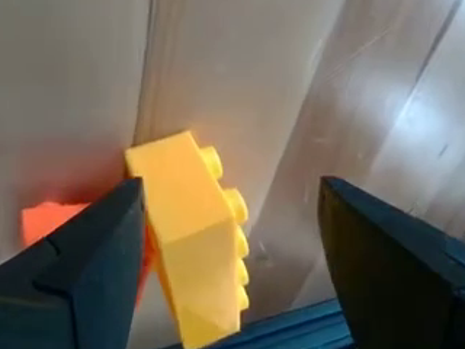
To fit around the yellow studded plastic brick near (198,211), the fingers should spread 0.021 m.
End to end, the yellow studded plastic brick near (198,211) spans about 0.060 m.
The yellow studded plastic brick near (198,211) lies at roughly 0.114 m from the camera.
